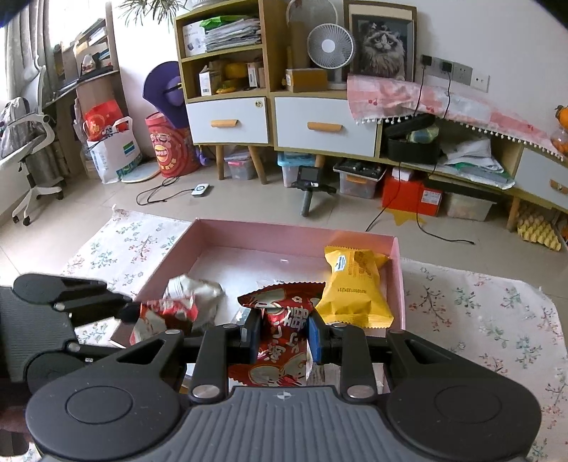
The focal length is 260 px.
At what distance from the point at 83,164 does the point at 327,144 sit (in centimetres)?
175.5

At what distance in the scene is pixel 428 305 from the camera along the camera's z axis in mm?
257

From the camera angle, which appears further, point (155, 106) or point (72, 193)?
point (72, 193)

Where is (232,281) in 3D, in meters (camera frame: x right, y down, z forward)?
(-0.061, 0.036, 0.302)

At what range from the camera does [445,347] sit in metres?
0.22

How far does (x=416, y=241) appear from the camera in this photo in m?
0.81

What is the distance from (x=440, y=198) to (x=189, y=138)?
1.16m

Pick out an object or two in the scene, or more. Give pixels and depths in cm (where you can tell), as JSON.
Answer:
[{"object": "flowered cloth", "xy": [479, 320], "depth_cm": 23.3}, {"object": "pink box", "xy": [298, 235], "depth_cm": 30.7}, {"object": "yellow bag", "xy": [351, 291], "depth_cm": 21.7}, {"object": "silver-white packet", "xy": [202, 295]}]

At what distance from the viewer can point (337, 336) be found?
9.3cm

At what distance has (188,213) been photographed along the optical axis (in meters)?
1.00

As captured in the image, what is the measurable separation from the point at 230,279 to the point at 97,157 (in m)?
1.52

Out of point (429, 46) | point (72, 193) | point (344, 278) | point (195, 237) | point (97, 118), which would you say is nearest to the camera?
point (344, 278)

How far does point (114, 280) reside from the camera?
0.32 metres

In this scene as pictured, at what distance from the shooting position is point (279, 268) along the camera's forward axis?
1.026ft

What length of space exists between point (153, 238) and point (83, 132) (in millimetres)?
1533

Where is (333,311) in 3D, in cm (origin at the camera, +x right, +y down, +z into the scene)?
(4.1, 5.0, 21.5)

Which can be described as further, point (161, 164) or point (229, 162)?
point (161, 164)

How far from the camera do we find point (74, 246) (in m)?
0.94
